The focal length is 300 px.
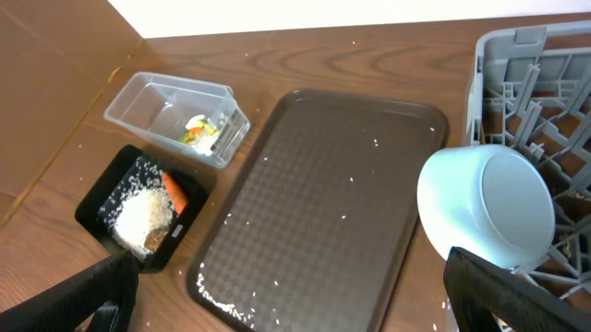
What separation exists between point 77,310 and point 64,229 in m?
0.766

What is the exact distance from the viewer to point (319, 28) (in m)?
0.659

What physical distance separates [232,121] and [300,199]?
0.192 m

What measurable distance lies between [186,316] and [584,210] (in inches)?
20.82

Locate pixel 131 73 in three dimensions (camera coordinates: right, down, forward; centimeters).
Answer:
(-48.8, -27.5, 90.1)

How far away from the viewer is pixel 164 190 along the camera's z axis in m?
0.596

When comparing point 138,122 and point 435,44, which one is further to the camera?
point 138,122

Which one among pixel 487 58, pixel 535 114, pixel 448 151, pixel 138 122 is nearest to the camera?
pixel 448 151

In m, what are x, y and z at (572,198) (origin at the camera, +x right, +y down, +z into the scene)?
(0.314, 0.039, 0.334)

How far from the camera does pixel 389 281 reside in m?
0.369

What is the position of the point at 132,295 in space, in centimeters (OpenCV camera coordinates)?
(-4.9, 4.0, 9.0)

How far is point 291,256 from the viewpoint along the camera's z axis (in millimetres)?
433

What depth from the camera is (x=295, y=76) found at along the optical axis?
61.6 cm

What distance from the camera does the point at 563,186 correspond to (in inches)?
13.50

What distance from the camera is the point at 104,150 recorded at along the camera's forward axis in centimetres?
75.2

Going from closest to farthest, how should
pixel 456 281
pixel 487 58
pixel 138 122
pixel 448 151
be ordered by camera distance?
pixel 456 281
pixel 448 151
pixel 487 58
pixel 138 122

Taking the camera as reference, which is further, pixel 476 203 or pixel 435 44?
pixel 435 44

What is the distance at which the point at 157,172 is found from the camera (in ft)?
2.066

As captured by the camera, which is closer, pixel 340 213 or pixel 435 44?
pixel 340 213

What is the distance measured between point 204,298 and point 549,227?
431mm

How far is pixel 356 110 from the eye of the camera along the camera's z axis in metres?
0.512

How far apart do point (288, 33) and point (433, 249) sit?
688 mm

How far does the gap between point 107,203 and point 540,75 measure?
0.802 meters
